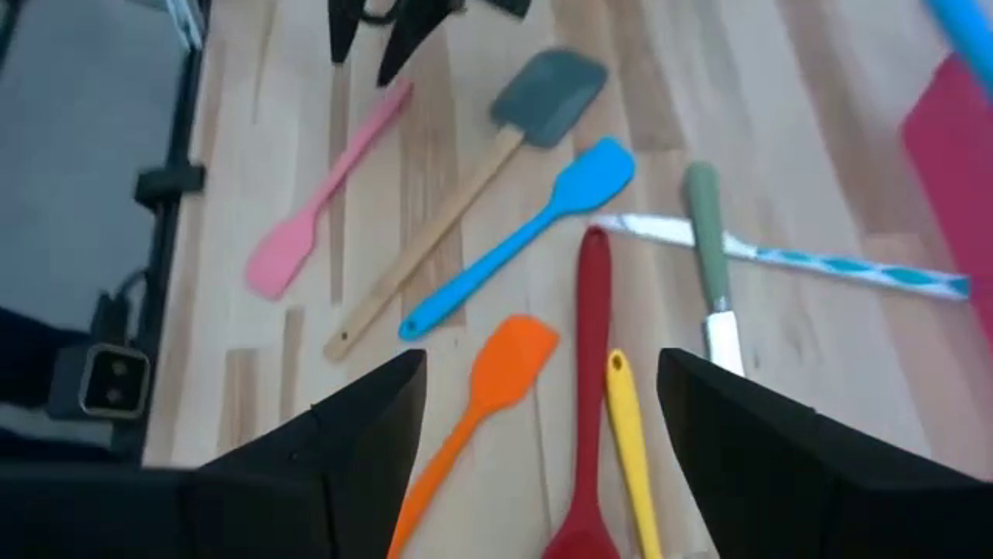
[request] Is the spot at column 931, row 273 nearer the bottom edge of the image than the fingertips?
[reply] No.
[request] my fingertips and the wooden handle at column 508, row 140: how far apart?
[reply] 30.1 centimetres away.
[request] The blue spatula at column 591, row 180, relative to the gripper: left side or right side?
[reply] Right.
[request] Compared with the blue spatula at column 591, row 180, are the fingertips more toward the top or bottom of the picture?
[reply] The fingertips are nearer the bottom of the picture than the blue spatula at column 591, row 180.
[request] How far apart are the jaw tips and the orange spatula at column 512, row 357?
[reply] That's about 22.2 centimetres.
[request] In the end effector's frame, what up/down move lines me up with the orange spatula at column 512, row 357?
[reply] You'd move 10.6 centimetres down.
